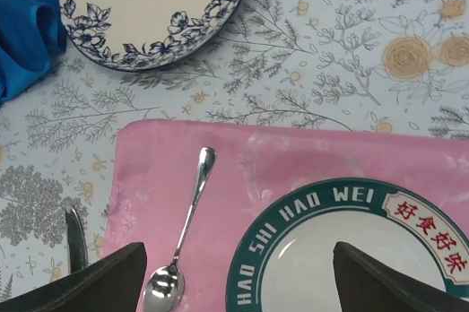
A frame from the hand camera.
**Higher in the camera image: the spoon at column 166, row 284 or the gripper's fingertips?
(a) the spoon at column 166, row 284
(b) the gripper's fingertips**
b

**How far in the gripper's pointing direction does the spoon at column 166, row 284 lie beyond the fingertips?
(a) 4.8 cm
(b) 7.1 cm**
b

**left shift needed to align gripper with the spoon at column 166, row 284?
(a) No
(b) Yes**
b

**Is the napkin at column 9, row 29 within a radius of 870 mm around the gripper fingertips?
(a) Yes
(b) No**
a

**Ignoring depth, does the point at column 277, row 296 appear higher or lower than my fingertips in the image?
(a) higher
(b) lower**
b

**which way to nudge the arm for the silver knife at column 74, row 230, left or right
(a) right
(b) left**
b

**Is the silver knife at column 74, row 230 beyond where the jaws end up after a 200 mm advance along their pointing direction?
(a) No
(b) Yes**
a

